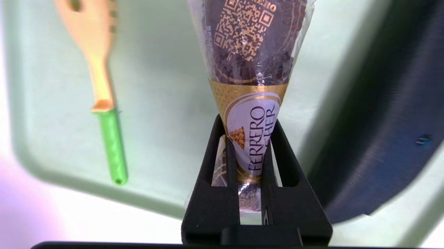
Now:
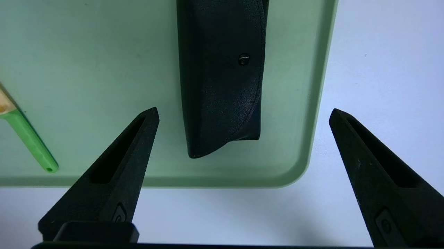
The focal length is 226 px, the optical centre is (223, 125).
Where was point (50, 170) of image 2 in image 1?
[119, 182]
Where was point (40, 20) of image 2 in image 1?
[189, 24]
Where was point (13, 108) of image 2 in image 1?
[112, 107]
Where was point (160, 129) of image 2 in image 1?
hidden
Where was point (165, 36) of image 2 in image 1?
[320, 82]
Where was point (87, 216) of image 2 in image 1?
on the gripper
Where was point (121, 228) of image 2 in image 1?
on the gripper
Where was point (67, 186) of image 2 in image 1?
[127, 204]
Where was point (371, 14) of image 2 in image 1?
out of view
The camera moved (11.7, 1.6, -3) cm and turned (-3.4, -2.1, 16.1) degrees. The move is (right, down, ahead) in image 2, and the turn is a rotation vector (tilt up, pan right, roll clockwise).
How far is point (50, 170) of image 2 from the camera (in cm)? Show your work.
In image 1: (119, 182)
Lens distortion: small
With the camera's turn undone = (119, 182) rotated by (3.4, 2.1, -16.1) degrees = (148, 192)
Disparity in x = 148 - 50 = 98 px
Pixels from centre = 148 - 223 = -75 px
Depth = (focal length * move right - pixels from centre * move ahead) / disparity = (226 * 11.7 - (-75) * (-3)) / 98 = (2644.2 - 225) / 98 = 2419.2 / 98 = 24.7 cm
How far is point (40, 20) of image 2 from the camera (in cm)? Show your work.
In image 1: (189, 24)
Lens distortion: small
With the camera's turn undone = (189, 24) rotated by (3.4, 2.1, -16.1) degrees = (167, 21)
Disparity in x = 167 - 40 = 127 px
Pixels from centre = 167 - 223 = -56 px
Depth = (focal length * move right - pixels from centre * move ahead) / disparity = (226 * 11.7 - (-56) * (-3)) / 127 = (2644.2 - 168) / 127 = 2476.2 / 127 = 19.5 cm
